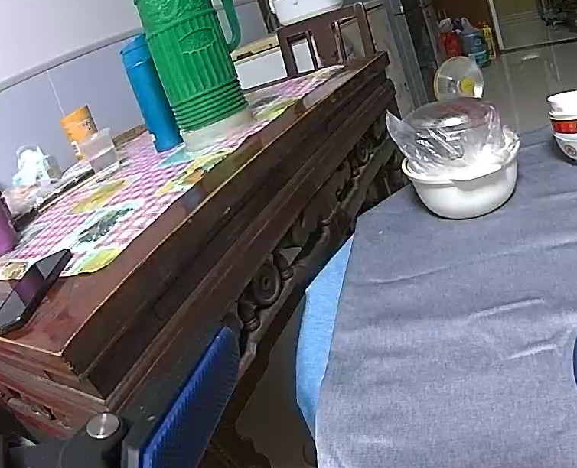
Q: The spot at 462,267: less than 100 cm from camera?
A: Yes
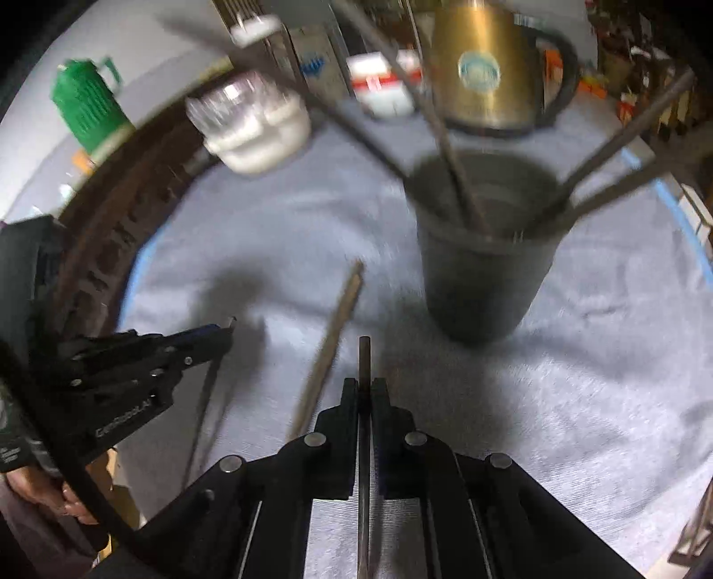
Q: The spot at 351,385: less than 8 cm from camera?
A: No
